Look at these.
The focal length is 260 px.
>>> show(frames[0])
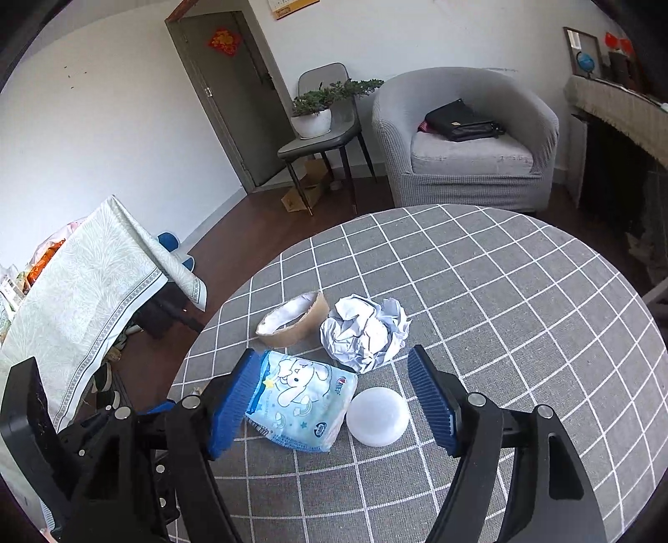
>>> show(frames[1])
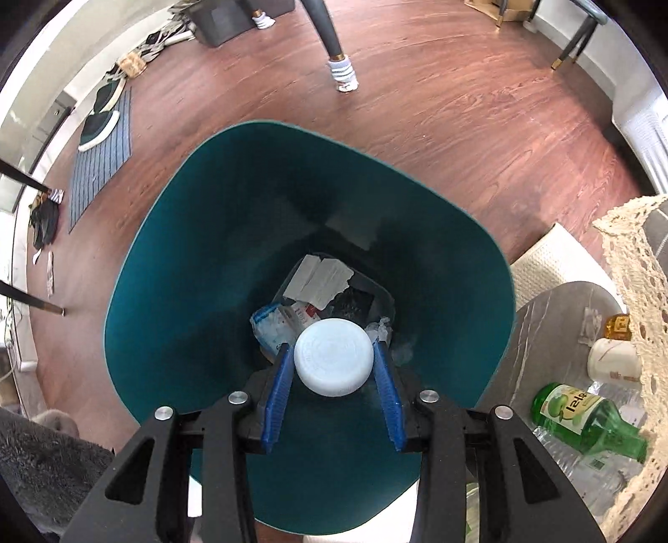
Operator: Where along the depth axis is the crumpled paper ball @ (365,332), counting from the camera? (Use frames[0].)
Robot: 15.6 cm
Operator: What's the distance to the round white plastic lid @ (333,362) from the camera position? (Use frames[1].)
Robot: 11.8 cm
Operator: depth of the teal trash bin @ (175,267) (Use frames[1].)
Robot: 18.4 cm
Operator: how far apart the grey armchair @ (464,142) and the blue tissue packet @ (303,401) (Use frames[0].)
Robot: 103.8 cm
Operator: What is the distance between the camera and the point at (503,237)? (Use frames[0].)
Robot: 22.0 cm
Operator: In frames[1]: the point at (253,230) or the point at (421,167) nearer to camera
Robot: the point at (253,230)
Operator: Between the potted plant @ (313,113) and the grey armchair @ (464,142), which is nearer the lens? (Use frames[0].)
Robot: the grey armchair
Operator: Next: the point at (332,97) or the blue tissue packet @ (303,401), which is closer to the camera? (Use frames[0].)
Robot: the blue tissue packet @ (303,401)
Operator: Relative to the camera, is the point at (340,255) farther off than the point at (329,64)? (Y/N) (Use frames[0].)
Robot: N
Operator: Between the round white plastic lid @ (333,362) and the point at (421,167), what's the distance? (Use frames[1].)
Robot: 42.0 cm
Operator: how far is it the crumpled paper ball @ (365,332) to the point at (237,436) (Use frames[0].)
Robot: 13.1 cm
